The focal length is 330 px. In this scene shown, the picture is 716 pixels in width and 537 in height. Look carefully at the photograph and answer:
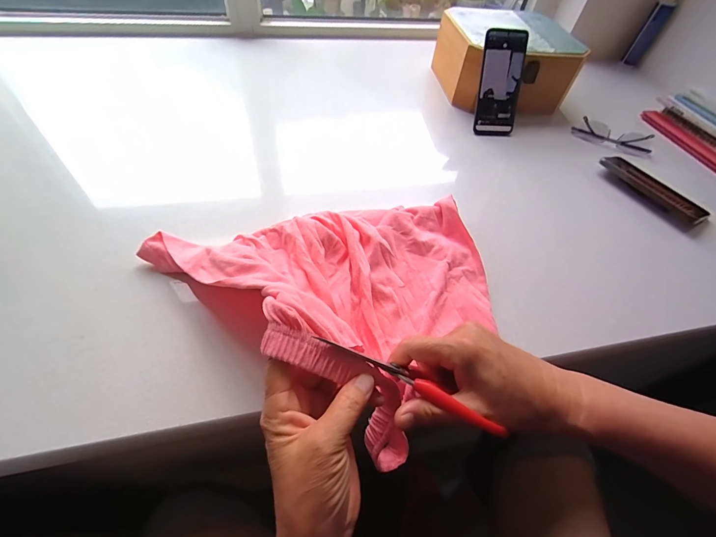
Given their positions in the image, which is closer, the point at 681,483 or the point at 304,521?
the point at 304,521

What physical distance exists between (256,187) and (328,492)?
118.5 centimetres

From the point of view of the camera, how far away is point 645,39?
878mm

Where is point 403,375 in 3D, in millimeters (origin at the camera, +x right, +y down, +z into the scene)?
(34, 81, 252)

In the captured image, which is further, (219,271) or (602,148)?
(602,148)

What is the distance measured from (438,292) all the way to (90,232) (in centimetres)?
126.2

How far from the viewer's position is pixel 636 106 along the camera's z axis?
0.750m

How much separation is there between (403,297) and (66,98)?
1.183 metres

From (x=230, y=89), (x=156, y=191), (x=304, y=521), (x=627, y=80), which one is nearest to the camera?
(x=304, y=521)

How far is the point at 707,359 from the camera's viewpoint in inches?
27.43

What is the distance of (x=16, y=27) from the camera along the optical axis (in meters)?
0.773

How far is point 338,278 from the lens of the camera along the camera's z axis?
359mm

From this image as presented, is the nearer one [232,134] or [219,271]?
[219,271]

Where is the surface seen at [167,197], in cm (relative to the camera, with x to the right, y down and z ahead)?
(-71.5, -26.6, 125.0)

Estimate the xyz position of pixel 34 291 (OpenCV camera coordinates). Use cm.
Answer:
(-91.2, 6.6, 93.9)

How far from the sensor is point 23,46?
83.1cm

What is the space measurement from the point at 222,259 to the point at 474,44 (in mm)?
584

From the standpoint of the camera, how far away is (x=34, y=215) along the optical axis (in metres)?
0.948

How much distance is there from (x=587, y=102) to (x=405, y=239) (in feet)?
2.626

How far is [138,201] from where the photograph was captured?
1.223m

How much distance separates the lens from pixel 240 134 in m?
1.114

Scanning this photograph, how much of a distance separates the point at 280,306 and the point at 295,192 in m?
1.071

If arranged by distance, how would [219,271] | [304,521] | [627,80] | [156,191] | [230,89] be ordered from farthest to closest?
[156,191]
[230,89]
[627,80]
[219,271]
[304,521]
